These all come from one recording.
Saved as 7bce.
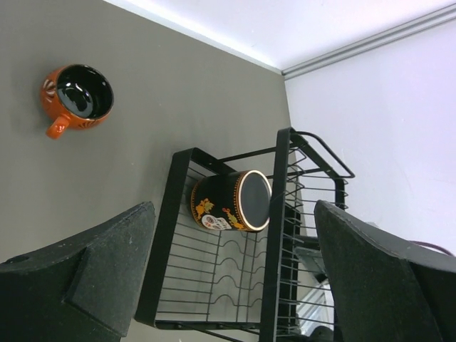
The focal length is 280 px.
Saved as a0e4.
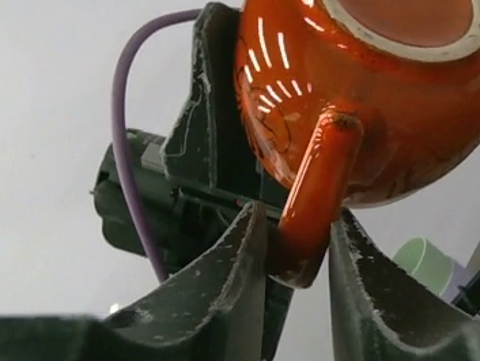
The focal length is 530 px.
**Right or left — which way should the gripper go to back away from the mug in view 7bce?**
right

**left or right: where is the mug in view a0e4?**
right

